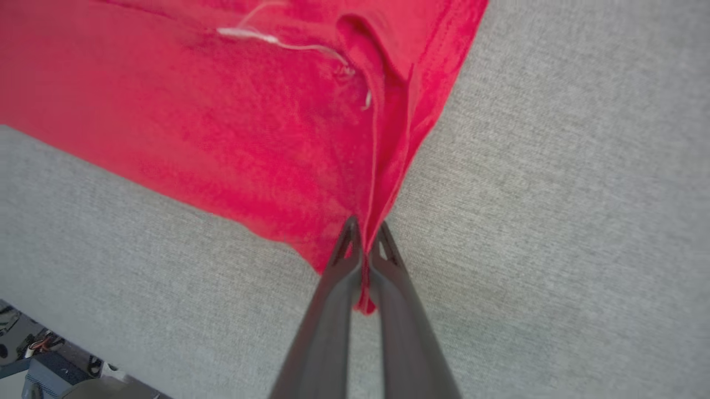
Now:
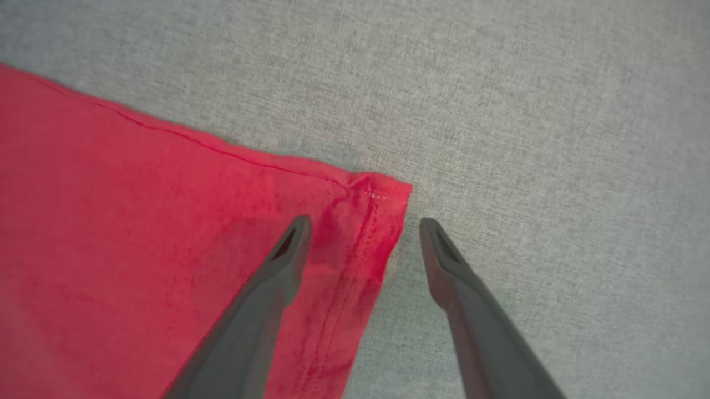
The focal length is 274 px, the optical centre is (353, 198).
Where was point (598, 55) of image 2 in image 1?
out of view
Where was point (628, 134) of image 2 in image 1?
out of view
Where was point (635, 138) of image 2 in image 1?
out of view
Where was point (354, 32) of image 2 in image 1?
out of view
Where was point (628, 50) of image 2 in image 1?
out of view
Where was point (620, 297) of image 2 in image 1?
out of view
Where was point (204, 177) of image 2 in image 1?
out of view
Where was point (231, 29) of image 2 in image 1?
out of view
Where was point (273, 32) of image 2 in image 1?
out of view
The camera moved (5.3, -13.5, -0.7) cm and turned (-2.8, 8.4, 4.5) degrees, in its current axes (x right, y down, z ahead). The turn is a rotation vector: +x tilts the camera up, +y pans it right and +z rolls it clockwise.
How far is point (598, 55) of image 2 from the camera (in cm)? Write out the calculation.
Same point in image 1: out of view, so can't triangulate
Depth by eye ≈ 12.3 cm
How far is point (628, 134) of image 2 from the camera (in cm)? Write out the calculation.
Same point in image 1: out of view, so can't triangulate
Depth by eye ≈ 12.5 cm
